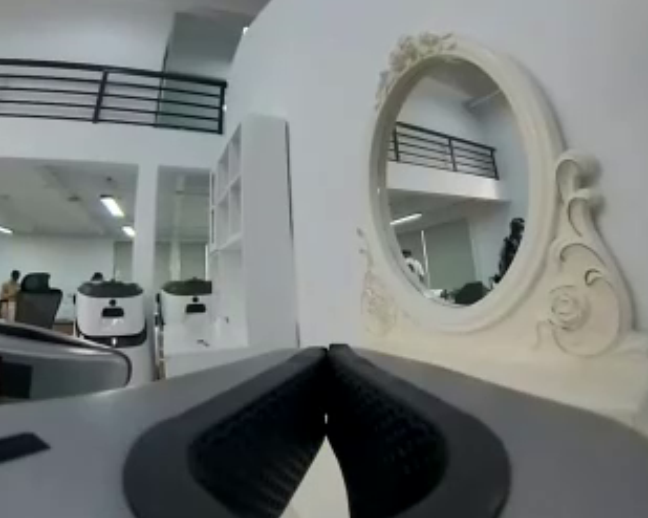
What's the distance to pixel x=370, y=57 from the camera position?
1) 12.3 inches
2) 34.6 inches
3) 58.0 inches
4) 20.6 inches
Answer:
2)
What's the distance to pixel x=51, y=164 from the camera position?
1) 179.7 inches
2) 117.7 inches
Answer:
2)
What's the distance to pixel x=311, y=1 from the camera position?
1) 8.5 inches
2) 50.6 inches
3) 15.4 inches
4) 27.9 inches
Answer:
2)
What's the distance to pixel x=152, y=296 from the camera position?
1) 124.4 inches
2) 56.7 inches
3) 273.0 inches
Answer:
1)
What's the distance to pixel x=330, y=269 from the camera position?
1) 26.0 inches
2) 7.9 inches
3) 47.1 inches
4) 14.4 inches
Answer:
3)
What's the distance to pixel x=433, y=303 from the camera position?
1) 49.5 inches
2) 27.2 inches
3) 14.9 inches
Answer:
2)
